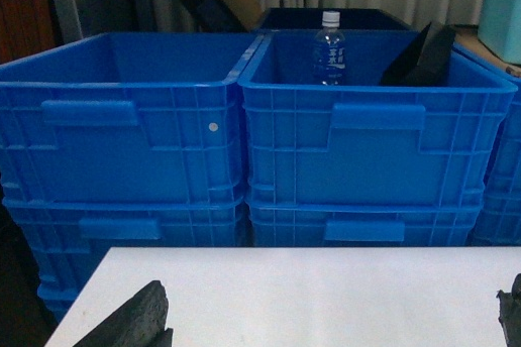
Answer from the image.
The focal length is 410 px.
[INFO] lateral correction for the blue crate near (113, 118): 215 millimeters left
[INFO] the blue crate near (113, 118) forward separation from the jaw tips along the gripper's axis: 361 millimeters
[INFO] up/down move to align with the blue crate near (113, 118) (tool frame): 78 millimeters down
